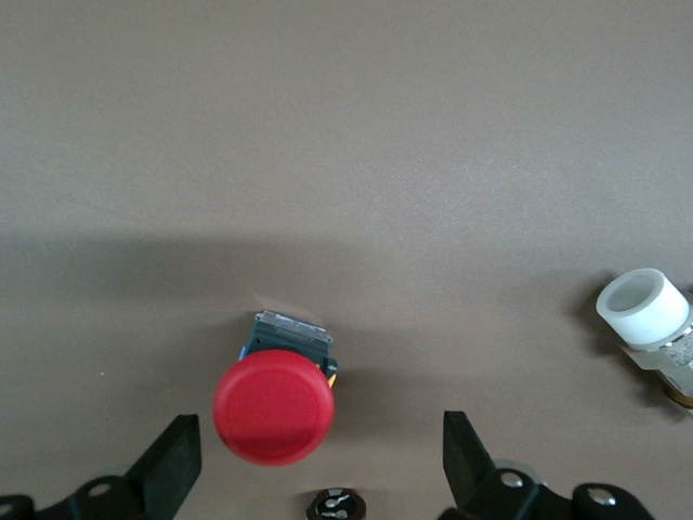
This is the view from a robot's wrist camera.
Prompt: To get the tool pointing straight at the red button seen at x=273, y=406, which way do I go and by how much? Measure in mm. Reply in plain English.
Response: Aligning the claw with the red button seen at x=273, y=406 in the gripper frame takes 13 mm left and 21 mm up.

